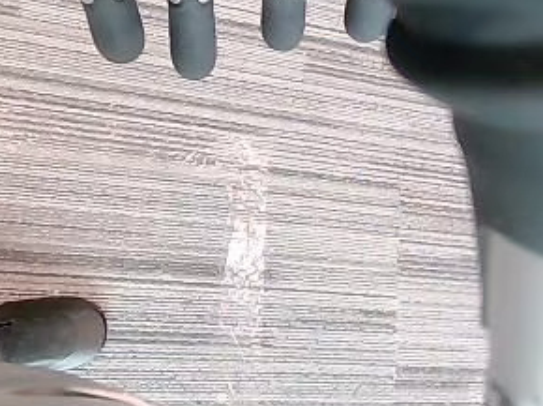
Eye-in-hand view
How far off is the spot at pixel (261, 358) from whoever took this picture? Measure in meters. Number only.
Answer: 0.602
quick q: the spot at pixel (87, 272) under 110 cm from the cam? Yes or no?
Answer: yes
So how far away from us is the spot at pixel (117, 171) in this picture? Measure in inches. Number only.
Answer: 21.6
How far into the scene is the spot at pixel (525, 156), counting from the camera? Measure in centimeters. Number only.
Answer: 6.5
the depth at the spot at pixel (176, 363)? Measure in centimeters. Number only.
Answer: 56.9
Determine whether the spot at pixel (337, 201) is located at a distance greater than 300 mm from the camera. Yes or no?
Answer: yes
